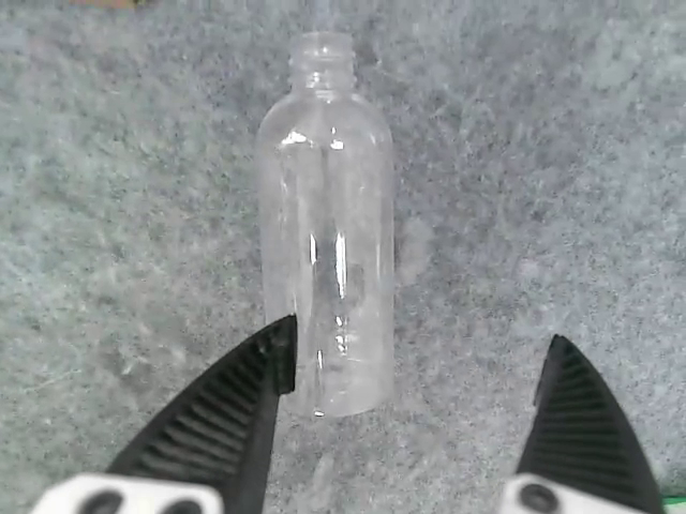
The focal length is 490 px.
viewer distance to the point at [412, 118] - 172 mm.
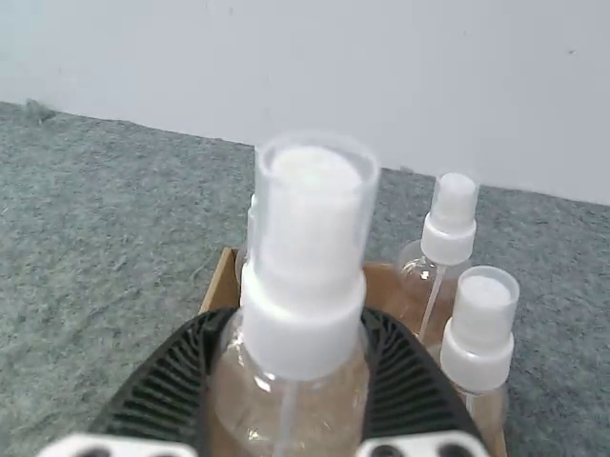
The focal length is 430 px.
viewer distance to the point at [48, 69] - 459 mm.
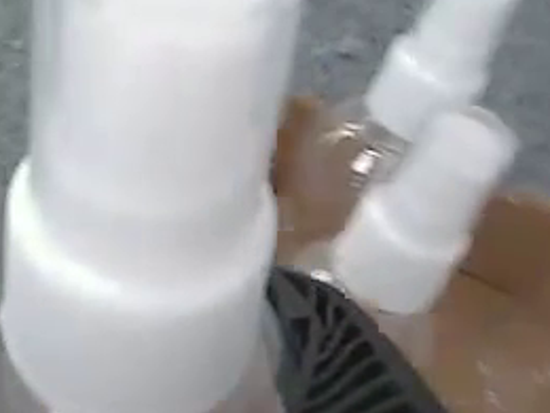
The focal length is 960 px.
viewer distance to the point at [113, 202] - 84 mm.
